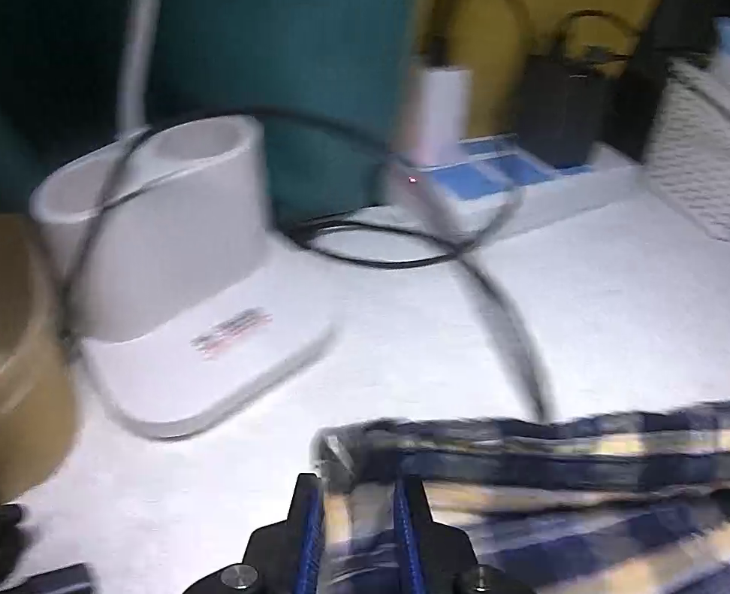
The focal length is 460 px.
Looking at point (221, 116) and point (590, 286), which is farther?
point (590, 286)

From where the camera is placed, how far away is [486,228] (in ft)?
0.700

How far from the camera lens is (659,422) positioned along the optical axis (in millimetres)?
130

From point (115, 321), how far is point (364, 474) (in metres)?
0.100

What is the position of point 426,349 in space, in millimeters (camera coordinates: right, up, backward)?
(24, -20, -178)

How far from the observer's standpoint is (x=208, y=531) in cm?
11.5

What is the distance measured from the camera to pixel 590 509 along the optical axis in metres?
0.120

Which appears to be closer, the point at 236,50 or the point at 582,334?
the point at 236,50

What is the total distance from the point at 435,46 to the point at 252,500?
0.207 metres

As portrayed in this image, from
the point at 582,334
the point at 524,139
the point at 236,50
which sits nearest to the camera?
the point at 236,50

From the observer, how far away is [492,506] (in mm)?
120

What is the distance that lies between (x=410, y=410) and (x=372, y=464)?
36 millimetres

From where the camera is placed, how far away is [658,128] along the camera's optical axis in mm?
269

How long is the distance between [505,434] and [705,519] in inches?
3.34

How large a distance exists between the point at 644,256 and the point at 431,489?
0.682 ft

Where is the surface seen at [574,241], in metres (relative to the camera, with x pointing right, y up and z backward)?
(0.118, 0.035, -0.241)

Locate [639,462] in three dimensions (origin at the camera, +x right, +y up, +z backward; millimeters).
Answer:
(89, -49, -122)

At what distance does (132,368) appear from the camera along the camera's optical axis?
14.2 centimetres

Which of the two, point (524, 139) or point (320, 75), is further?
point (524, 139)

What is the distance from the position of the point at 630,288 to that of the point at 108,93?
10.30 inches

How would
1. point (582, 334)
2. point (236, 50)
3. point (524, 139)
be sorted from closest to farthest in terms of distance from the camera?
point (236, 50) → point (582, 334) → point (524, 139)

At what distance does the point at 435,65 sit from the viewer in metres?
0.196

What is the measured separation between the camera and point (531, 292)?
0.207m
